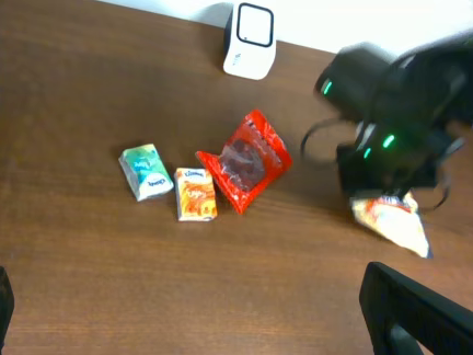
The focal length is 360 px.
Input: When you look at this picture and think about how far things are from the camera, which would you say is nearer, the white barcode scanner near (250, 38) or the red bag near (252, 162)?
Output: red bag
Input: Is the yellow chip bag near (194, 179) more than 10 centimeters wide, edge to edge?
Output: no
Input: Give an estimate of the distance between the yellow chip bag near (194, 179) and the red bag near (252, 162). Use cm.
Output: 10.3
